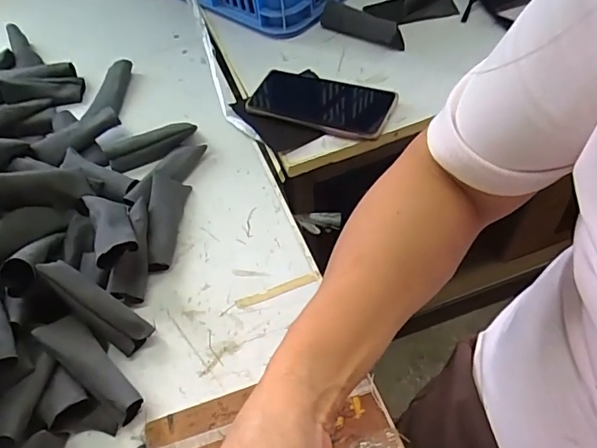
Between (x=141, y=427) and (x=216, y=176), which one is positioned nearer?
(x=141, y=427)

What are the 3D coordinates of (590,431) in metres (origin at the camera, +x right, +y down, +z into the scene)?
(0.180, 0.130, 0.313)

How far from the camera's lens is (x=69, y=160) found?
52.7 cm

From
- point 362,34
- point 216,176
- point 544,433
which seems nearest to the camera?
point 544,433

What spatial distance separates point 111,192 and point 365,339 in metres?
0.349

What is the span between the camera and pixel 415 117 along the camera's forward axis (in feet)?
1.808

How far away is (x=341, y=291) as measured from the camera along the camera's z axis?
0.899 feet

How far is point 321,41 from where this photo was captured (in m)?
0.634

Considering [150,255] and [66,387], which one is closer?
[66,387]

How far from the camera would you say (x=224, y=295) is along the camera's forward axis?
43.7 centimetres

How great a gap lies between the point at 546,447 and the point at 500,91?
0.760 ft

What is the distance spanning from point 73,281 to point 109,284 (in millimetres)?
31

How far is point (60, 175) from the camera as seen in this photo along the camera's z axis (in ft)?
1.533

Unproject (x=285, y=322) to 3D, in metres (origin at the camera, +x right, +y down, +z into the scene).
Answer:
(-0.013, 0.087, 0.417)

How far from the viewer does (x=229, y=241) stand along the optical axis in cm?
47.1

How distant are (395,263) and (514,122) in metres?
0.100

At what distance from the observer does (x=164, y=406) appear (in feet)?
1.236

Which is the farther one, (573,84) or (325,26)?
(325,26)

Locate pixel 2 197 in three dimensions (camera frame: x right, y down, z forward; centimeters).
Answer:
(-27.9, -2.5, 42.7)

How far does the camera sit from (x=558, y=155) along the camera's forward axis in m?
0.274

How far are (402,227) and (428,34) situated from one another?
0.418 meters

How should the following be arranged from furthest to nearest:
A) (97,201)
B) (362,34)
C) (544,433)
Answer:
(362,34) → (97,201) → (544,433)

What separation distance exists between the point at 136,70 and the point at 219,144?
20.6cm
